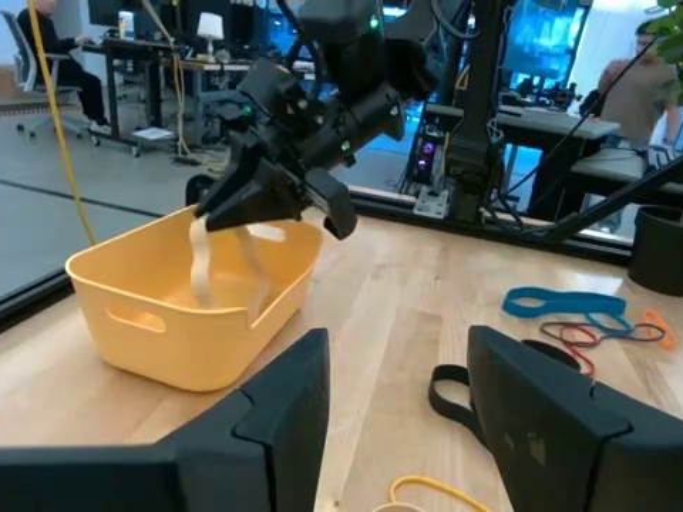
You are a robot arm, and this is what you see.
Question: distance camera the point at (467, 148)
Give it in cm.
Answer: 69.4 centimetres

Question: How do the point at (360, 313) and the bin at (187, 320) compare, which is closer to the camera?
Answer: The bin at (187, 320)

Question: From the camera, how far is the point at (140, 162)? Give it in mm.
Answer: 3954 millimetres

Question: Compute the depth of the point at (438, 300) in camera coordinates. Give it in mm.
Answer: 509 millimetres

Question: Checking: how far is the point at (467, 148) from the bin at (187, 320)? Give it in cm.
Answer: 53.5 centimetres

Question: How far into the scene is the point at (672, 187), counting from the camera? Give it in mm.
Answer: 704 millimetres

